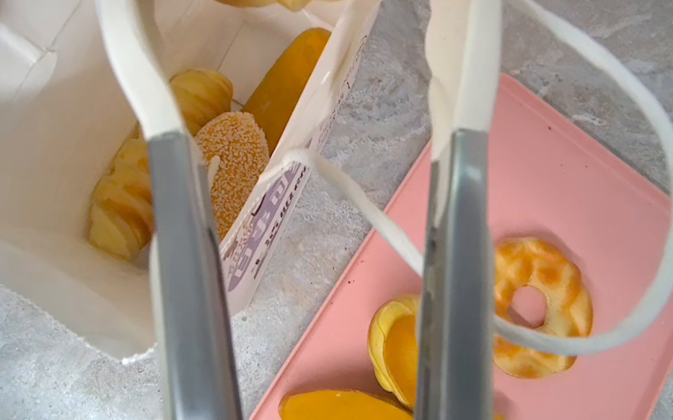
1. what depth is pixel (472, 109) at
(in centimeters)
About 7.5 centimeters from the camera.
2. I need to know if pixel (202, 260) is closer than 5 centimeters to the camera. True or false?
false
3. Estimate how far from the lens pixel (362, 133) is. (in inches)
I'd say 16.9 inches.
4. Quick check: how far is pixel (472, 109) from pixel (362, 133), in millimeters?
Around 358 millimeters, point to point.
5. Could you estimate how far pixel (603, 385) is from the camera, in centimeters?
It's roughly 42.6 centimeters from the lens.
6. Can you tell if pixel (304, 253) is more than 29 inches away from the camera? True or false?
false
